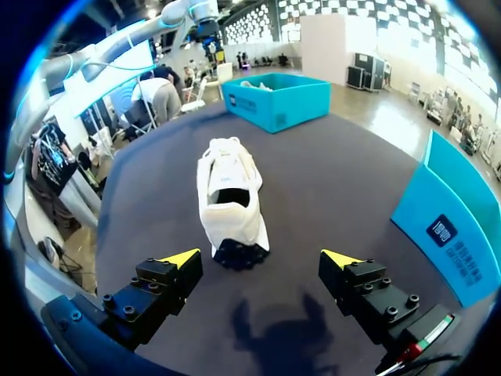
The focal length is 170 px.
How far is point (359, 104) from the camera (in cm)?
291.4
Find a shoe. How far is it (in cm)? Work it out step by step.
Position in the image: (228, 176)
Edge pixels: (199, 199), (257, 193)
Size in pixels = √((257 - 199)² + (199 - 193)²) = 58 px
True size ≈ 8.2 cm
Depth = focal length · true size / size in pixels = 170 · 8.2 / 58 = 24.0 cm
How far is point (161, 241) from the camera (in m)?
0.28
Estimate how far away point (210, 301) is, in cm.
20.1
